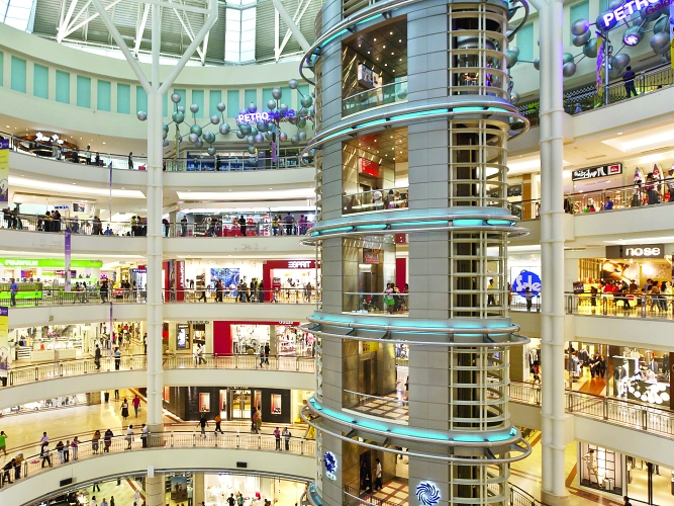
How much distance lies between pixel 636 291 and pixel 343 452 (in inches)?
526

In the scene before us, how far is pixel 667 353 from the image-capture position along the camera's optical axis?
21637 mm

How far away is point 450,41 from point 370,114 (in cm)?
271

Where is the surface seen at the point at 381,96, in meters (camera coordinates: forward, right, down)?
(15.55, 1.26, -4.56)

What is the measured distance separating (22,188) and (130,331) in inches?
518

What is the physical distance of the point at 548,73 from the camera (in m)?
18.2

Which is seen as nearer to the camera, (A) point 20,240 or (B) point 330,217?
(B) point 330,217

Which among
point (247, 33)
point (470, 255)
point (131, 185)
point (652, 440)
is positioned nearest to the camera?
point (470, 255)

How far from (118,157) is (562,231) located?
23322 millimetres

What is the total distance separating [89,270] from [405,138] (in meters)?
28.8

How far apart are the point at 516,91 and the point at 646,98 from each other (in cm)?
775

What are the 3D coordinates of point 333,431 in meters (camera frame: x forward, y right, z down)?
(15.29, -0.12, 5.16)

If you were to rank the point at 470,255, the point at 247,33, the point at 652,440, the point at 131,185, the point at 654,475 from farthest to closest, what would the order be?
the point at 247,33
the point at 131,185
the point at 654,475
the point at 652,440
the point at 470,255

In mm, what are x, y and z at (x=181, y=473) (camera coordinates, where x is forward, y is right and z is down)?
(24564, -7455, 10494)

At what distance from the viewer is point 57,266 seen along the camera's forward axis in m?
32.5

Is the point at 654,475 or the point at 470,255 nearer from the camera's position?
the point at 470,255

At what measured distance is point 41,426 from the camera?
89.7 feet

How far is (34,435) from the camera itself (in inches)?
1019

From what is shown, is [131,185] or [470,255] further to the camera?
[131,185]

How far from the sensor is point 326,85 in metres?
16.3

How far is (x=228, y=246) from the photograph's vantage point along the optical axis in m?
27.8

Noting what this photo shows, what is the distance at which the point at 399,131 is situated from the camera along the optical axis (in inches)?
608

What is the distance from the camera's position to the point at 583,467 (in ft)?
72.1
